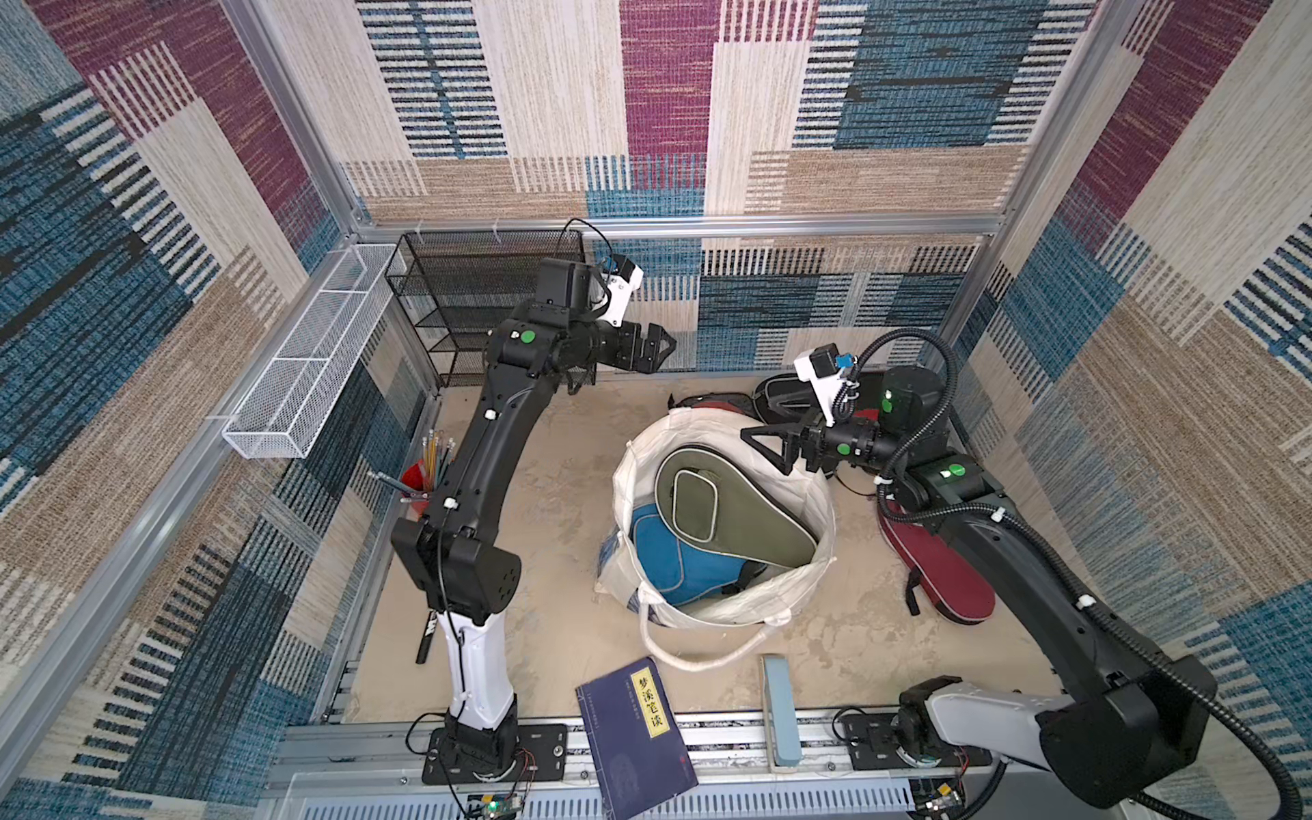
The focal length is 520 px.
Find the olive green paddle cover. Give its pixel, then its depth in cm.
(709, 504), 83.2 cm
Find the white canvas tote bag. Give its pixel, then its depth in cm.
(761, 458), 65.5 cm
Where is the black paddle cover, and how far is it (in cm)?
(783, 398), 72.2 cm
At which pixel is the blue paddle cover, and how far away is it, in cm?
(683, 573), 87.9 cm
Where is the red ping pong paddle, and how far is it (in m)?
(707, 404), 1.152 m
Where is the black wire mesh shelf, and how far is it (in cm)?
(462, 283), 107.5 cm
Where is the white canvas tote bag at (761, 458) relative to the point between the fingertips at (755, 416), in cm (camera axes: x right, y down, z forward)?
-0.1, 5.4, -4.9
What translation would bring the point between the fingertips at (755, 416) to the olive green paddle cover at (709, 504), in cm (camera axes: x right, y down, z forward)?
-5.0, 13.9, 12.8
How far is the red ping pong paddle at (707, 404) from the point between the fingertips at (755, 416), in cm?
45.0
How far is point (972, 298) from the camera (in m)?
1.080
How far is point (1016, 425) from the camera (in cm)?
97.4
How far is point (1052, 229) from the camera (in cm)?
86.8
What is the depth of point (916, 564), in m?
0.902
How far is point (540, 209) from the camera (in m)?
0.947
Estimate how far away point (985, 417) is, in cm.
106.9
